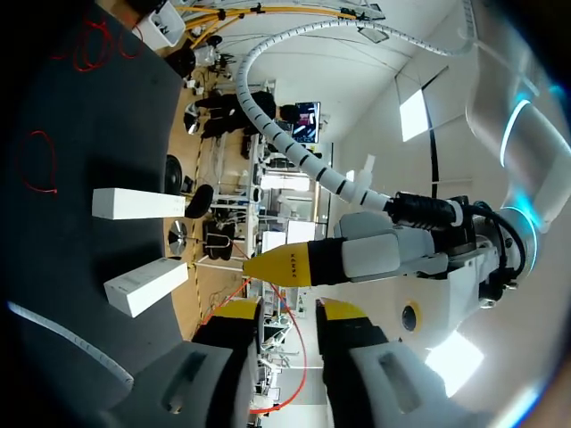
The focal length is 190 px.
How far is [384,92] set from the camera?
2.46 m

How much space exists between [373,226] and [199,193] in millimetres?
1285

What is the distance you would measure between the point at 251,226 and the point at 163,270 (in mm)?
1615

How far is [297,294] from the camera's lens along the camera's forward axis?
15.378 feet

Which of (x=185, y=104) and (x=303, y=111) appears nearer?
(x=185, y=104)

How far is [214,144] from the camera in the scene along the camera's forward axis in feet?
7.88

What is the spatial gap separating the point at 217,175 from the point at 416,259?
2833 mm

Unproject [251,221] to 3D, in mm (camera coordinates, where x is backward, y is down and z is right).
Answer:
(-2035, 35, -430)

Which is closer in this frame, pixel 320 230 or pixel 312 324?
pixel 312 324

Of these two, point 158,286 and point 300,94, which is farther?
point 300,94

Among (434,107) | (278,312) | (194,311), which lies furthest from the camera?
(278,312)

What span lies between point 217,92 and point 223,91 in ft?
0.29

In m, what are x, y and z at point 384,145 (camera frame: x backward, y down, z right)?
(-2.730, -1.230, 1.602)

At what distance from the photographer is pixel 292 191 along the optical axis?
5939 mm

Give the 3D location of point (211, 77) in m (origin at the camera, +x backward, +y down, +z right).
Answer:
(-1.766, -1.833, -1.029)

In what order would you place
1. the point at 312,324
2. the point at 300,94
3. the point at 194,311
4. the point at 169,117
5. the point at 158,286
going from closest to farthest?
the point at 158,286 → the point at 169,117 → the point at 194,311 → the point at 300,94 → the point at 312,324

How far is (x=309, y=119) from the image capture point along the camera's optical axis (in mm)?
2247

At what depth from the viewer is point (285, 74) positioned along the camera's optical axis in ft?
7.99

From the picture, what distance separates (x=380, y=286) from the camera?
258.0 centimetres

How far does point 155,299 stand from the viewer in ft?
1.19

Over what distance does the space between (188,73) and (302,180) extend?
503.9cm

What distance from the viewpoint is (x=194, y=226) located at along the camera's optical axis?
6.941ft

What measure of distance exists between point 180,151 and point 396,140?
2.85 m
